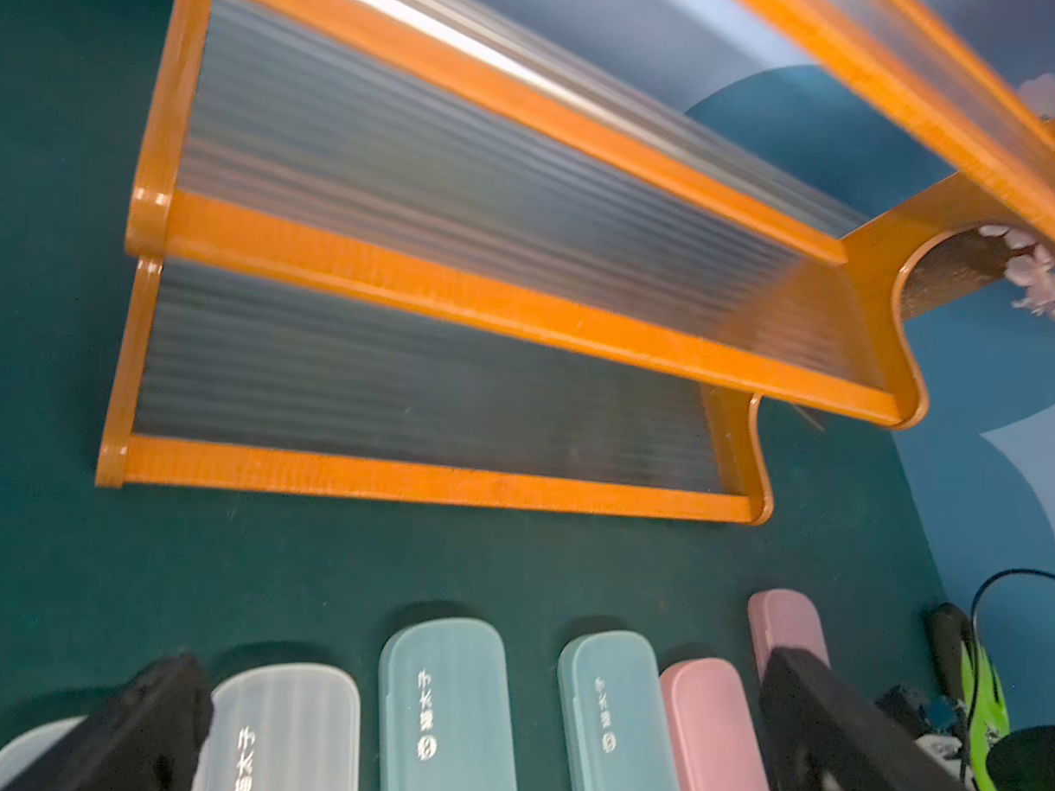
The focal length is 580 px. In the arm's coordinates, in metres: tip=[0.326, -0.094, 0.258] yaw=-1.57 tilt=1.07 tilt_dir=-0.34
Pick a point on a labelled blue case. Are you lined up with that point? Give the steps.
Labelled blue case: pixel (446, 716)
Where the gripper would land if it went straight down: (219, 668)
Offset right in the image: about 0.116 m
Offset up in the image: about -0.021 m
Image right, in the arm's axes = (cos(yaw), sin(yaw)) = (cos(-1.57), sin(-1.57)) = (0.001, -1.000)
Image up, in the arm's axes = (-sin(yaw), cos(yaw)) = (1.000, 0.001)
Move = offset right * image right + offset up * image up = 0.116 * (0.001, -1.000) + (-0.021) * (1.000, 0.001) = (-0.021, -0.116) m
New position = tip + move = (0.326, -0.094) + (-0.021, -0.116) = (0.305, -0.210) m
Distance to move = sqrt((-0.021)^2 + (-0.116)^2) = 0.118 m
Lined up (within 0.02 m)? 0.118 >= 0.02, so no
